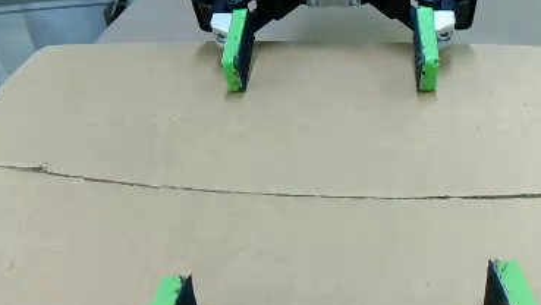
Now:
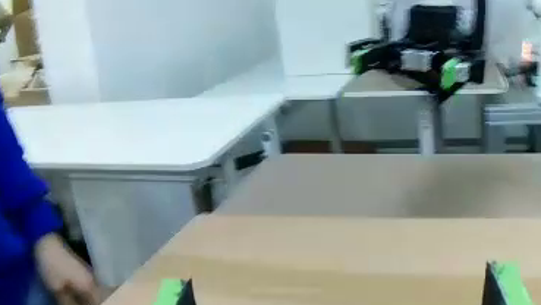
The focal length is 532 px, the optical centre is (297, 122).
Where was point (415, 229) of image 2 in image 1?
[391, 64]
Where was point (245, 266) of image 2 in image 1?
[99, 140]
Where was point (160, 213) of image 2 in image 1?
[73, 44]
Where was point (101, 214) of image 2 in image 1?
[8, 53]
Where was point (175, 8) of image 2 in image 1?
out of view
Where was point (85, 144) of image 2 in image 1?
out of view
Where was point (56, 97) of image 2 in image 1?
out of view
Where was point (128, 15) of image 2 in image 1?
out of view
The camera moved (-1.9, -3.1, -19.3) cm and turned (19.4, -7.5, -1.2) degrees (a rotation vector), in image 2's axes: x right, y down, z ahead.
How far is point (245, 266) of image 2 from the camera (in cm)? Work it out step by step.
Match in image 1: (99, 140)
Lens distortion: too large to triangulate
Estimated depth ≈ 42.1 cm
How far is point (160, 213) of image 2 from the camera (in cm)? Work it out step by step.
Match in image 1: (73, 44)
Lens distortion: too large to triangulate
Estimated depth ≈ 216.8 cm
